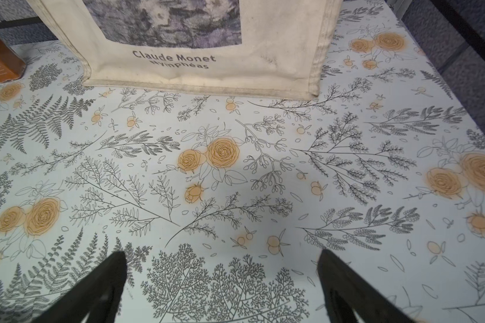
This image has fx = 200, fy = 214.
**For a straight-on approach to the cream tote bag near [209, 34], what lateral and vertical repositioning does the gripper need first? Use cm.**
The move is 1.2 centimeters left and 9.8 centimeters up.

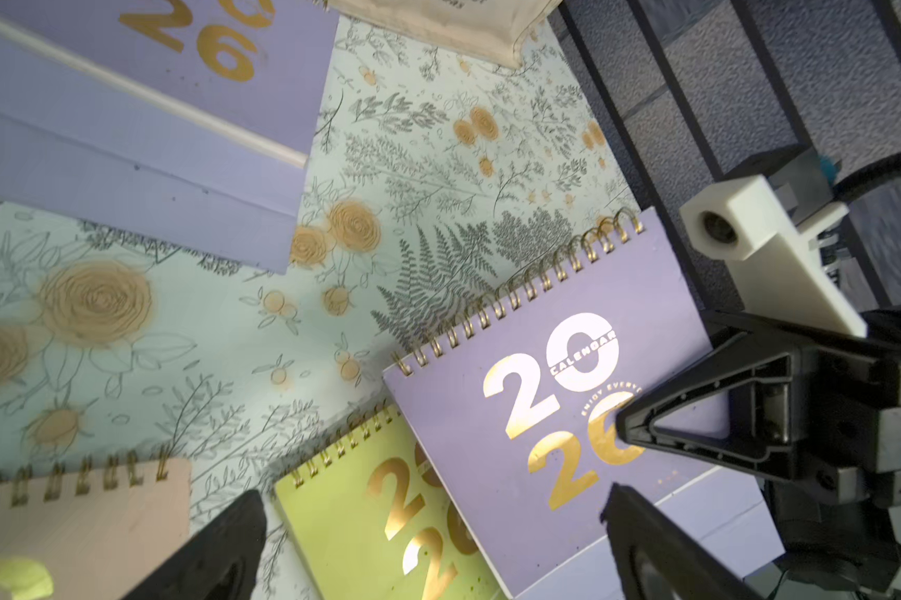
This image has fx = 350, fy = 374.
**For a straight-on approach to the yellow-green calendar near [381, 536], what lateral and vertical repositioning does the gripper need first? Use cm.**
The move is 2.9 centimeters left and 11.3 centimeters down.

